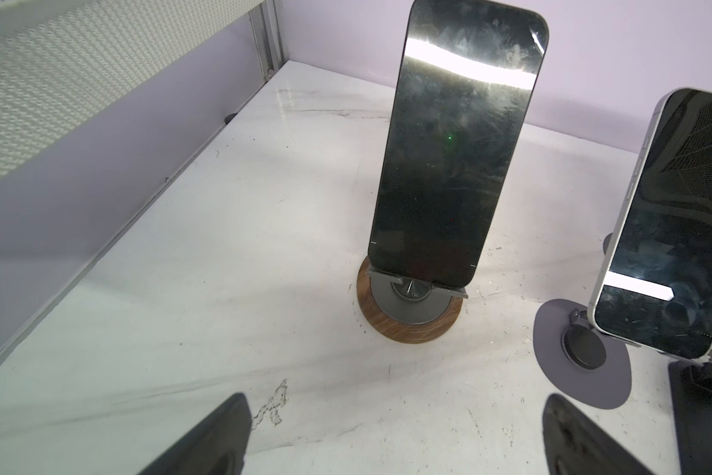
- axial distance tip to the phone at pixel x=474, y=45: 4.5 in.
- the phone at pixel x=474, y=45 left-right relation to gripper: Right.
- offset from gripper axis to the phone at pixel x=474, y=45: Right: 1.6 in / up: 4.2 in.
